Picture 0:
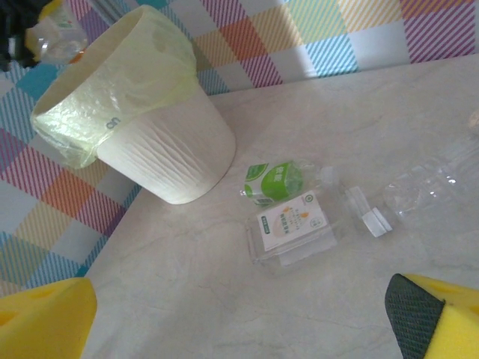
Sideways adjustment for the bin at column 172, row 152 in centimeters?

Estimate: 11.5 centimeters to the left.

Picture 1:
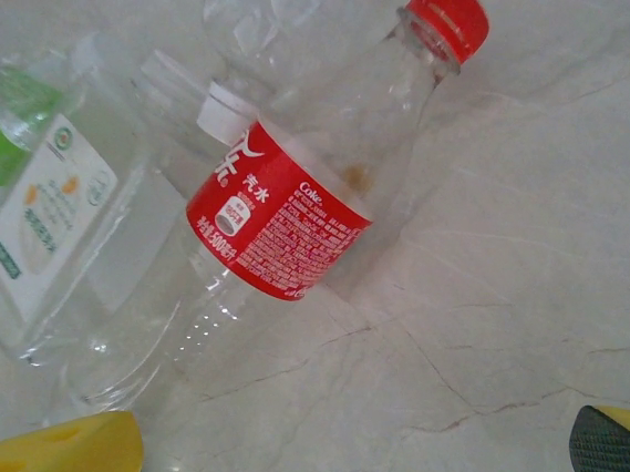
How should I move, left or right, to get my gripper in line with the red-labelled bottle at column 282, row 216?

I'd say left.

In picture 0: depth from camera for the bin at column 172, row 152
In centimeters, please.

Approximately 51.6 centimeters.

